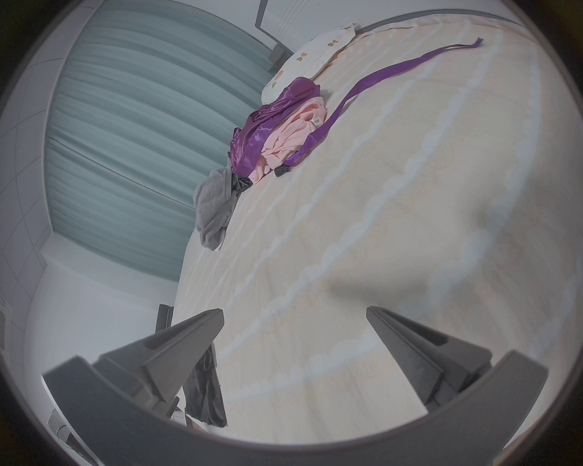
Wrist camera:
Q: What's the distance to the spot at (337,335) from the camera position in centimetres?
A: 10.7 centimeters
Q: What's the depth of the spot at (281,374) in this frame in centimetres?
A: 12.6 centimeters
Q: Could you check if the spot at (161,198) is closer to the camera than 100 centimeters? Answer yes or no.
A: No
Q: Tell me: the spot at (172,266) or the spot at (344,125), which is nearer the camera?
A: The spot at (344,125)
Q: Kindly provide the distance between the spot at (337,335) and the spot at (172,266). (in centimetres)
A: 274.6 centimeters
